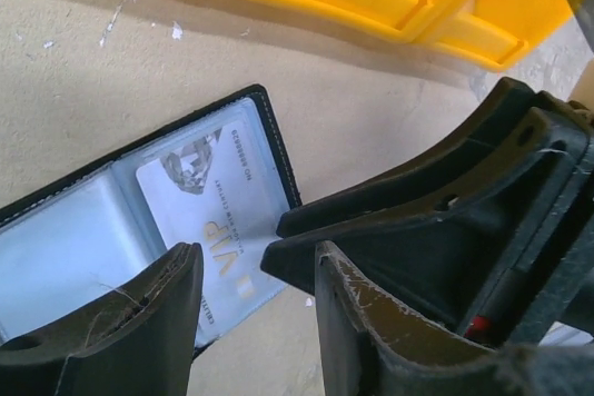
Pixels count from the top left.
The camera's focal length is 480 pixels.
the card holder @ <194, 185> lateral offset from the fingertips: 3.0 cm left
the pale credit card @ <214, 209> lateral offset from jaws: 2.2 cm left
range to the pale credit card @ <214, 209>: 21.2 cm
gripper advance needed to reach the card holder @ <194, 185>: 5.2 cm
